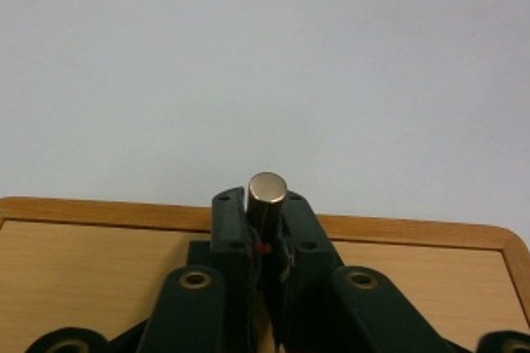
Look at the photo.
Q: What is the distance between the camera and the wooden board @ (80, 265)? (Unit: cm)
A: about 10.1 centimetres
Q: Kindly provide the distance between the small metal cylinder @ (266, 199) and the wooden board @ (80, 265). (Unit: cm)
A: about 5.4 centimetres
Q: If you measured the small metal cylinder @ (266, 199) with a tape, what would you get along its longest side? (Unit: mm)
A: about 16 millimetres
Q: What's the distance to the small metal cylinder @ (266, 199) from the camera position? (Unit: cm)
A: about 8.3 centimetres
